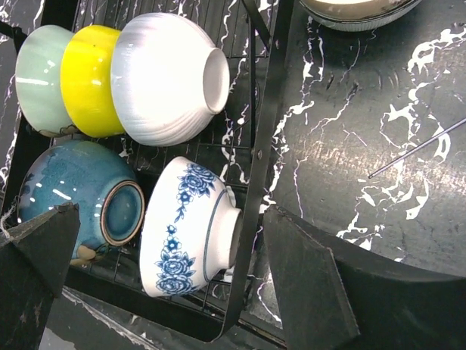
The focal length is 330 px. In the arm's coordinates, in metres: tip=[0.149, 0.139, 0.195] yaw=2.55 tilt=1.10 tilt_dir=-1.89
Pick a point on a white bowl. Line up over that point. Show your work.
White bowl: pixel (191, 229)
Where the gripper would land: (246, 216)
Gap right in the picture ≈ -0.028 m
Gap up in the picture ≈ -0.009 m
Picture right, in the arm's axes = (cos(yaw), sin(yaw)) = (cos(2.55), sin(2.55)) = (-0.830, 0.558)
Picture up, in the arm's axes = (-sin(yaw), cos(yaw)) = (-0.558, -0.830)
Move = gap right * picture right + gap up * picture up = -0.028 * (-0.830, 0.558) + (-0.009) * (-0.558, -0.830) = (0.028, -0.008) m
New position = tip + move = (0.149, 0.139) + (0.028, -0.008) = (0.177, 0.131) m
Distance to move = sqrt(0.028^2 + (-0.008)^2) = 0.029 m
Lined up to begin with (within 0.02 m)? 0.029 >= 0.02, so no
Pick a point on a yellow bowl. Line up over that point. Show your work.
Yellow bowl: pixel (85, 92)
Where the gripper would land: (246, 216)
Gap right in the picture ≈ -0.128 m
Gap up in the picture ≈ 0.110 m
Picture right, in the arm's axes = (cos(yaw), sin(yaw)) = (cos(2.55), sin(2.55)) = (-0.830, 0.558)
Picture up, in the arm's axes = (-sin(yaw), cos(yaw)) = (-0.558, -0.830)
Move = gap right * picture right + gap up * picture up = -0.128 * (-0.830, 0.558) + 0.110 * (-0.558, -0.830) = (0.045, -0.163) m
New position = tip + move = (0.149, 0.139) + (0.045, -0.163) = (0.194, -0.024) m
Distance to move = sqrt(0.045^2 + (-0.163)^2) = 0.169 m
Lined up to begin with (within 0.02 m)? 0.169 >= 0.02, so no
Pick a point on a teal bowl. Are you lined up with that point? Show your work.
Teal bowl: pixel (79, 173)
Where the gripper would land: (246, 216)
Gap right in the picture ≈ -0.128 m
Gap up in the picture ≈ 0.037 m
Picture right, in the arm's axes = (cos(yaw), sin(yaw)) = (cos(2.55), sin(2.55)) = (-0.830, 0.558)
Picture up, in the arm's axes = (-sin(yaw), cos(yaw)) = (-0.558, -0.830)
Move = gap right * picture right + gap up * picture up = -0.128 * (-0.830, 0.558) + 0.037 * (-0.558, -0.830) = (0.086, -0.102) m
New position = tip + move = (0.149, 0.139) + (0.086, -0.102) = (0.235, 0.037) m
Distance to move = sqrt(0.086^2 + (-0.102)^2) = 0.133 m
Lined up (within 0.02 m)? 0.133 >= 0.02, so no
